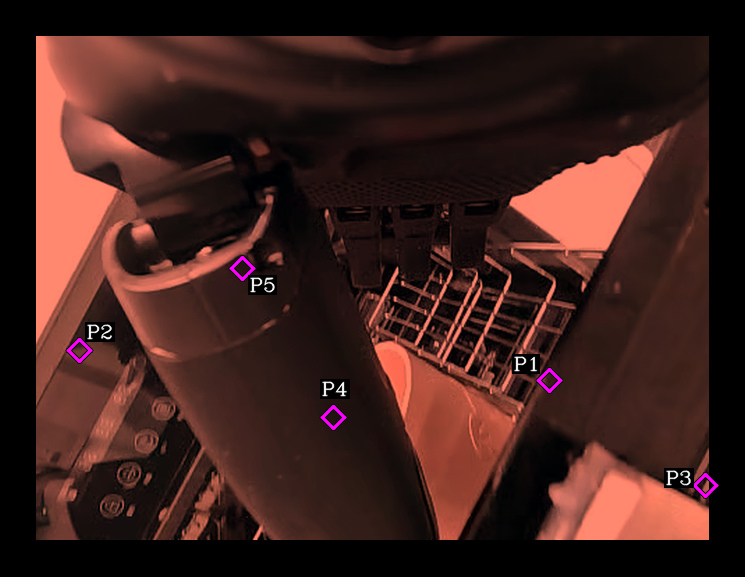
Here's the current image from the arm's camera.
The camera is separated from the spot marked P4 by 6.7 cm.
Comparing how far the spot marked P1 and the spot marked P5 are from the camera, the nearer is the spot marked P5.
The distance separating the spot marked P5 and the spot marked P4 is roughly 2.9 cm.
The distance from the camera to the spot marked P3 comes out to 10.8 cm.
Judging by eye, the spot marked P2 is 25.0 cm from the camera.
